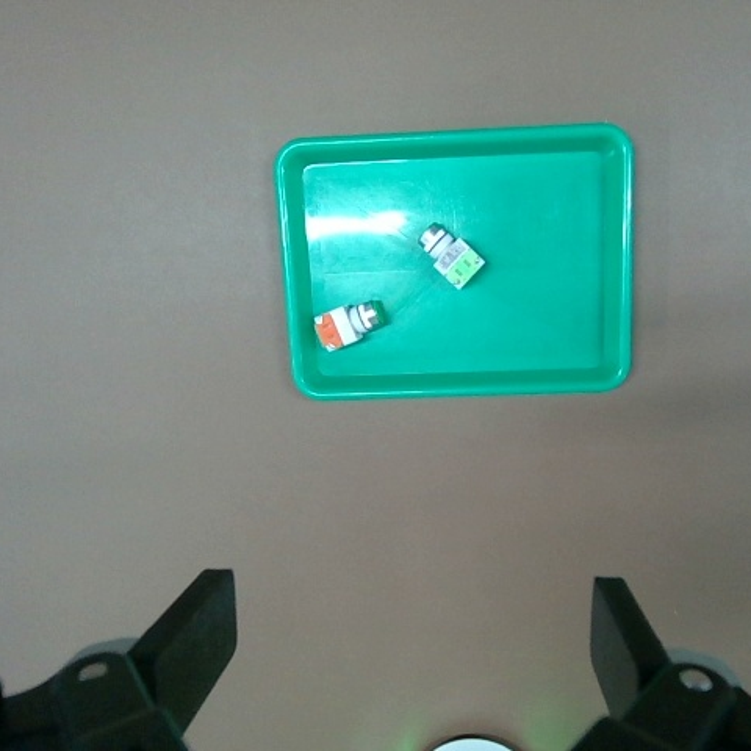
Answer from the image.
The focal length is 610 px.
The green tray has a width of 33.7 cm.
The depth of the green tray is 59.3 cm.
